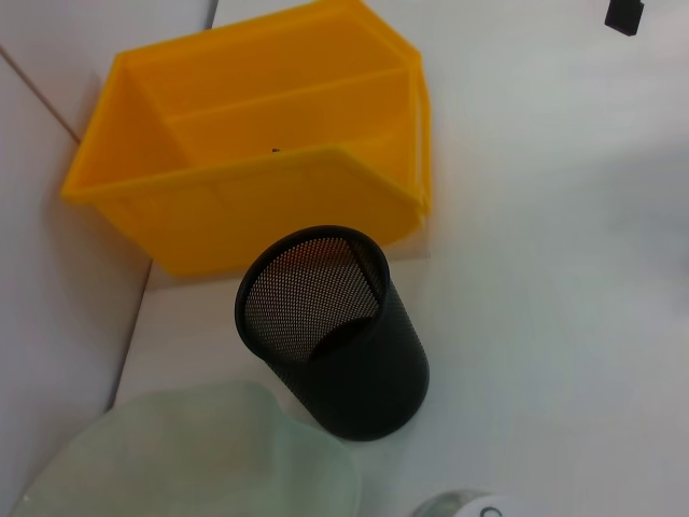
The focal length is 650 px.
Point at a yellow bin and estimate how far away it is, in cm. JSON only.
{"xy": [258, 183], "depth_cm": 39.2}
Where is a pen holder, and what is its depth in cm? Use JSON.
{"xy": [333, 335], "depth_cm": 41.9}
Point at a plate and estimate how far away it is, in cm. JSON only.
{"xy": [184, 457], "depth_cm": 39.0}
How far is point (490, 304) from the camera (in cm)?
40.9
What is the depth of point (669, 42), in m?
0.481
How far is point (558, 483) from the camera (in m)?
0.338
